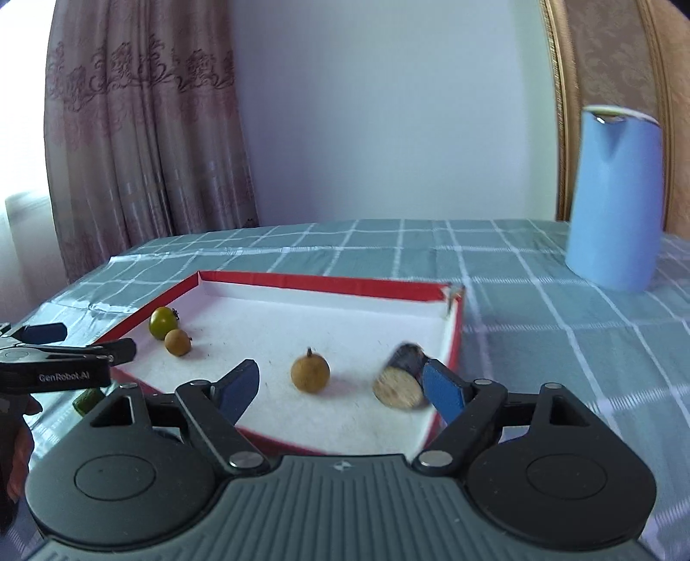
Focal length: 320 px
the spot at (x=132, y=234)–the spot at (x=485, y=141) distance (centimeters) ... 117.0
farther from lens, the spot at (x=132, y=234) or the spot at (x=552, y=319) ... spot at (x=132, y=234)
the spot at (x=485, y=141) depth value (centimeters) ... 86.8
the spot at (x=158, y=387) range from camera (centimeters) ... 24.1
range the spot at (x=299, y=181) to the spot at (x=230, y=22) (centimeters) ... 84.6
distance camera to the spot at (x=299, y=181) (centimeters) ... 124.3
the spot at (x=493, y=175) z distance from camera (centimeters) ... 90.6
